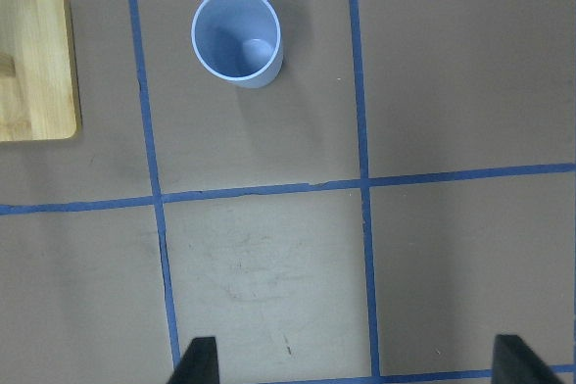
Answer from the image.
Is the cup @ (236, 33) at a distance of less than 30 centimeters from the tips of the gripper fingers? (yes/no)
no
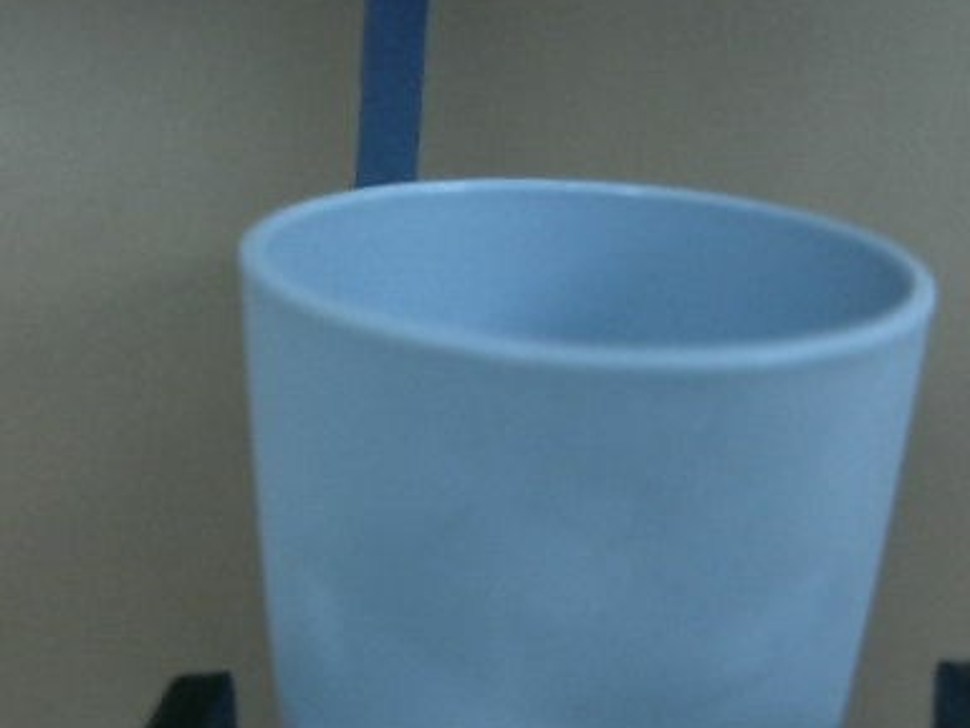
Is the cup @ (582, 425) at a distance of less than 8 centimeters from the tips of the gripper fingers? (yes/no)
yes
